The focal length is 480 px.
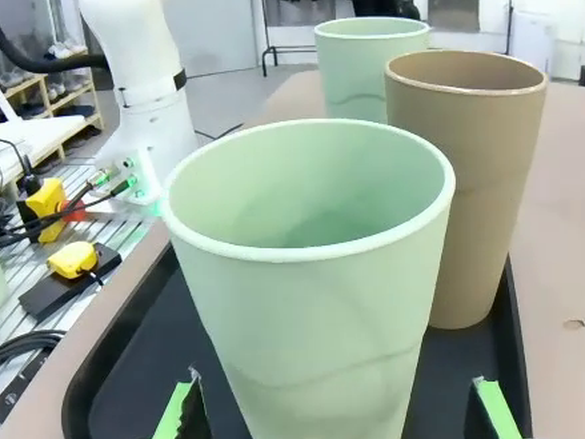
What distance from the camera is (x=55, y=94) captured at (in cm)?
291.8

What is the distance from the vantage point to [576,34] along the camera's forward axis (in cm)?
330.7

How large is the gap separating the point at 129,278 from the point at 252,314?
27.3 cm

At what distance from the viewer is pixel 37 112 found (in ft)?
9.07

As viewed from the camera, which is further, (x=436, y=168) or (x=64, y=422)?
(x=64, y=422)

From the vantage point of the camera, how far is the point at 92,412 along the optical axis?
25.3 centimetres

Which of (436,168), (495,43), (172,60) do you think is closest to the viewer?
(436,168)

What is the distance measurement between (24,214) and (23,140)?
0.37 meters

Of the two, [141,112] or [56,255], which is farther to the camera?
[141,112]

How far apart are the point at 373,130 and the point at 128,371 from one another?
21.5 centimetres

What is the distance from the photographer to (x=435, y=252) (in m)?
0.12

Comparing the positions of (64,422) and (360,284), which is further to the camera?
(64,422)

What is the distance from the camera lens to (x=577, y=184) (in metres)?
0.43

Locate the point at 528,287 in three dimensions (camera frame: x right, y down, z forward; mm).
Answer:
(168, 47, 315)

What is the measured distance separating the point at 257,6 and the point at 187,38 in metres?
0.70

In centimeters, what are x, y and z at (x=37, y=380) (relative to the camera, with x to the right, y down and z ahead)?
(-17.5, 10.5, 28.4)

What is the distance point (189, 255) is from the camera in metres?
0.12

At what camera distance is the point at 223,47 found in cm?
397.9

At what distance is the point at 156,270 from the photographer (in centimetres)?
35.5

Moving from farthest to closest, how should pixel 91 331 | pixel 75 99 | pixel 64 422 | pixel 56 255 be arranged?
pixel 75 99
pixel 56 255
pixel 91 331
pixel 64 422

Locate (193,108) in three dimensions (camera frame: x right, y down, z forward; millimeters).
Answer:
(-718, -804, 3401)

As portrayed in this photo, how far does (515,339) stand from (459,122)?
0.453 feet

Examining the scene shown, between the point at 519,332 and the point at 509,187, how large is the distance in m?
0.10
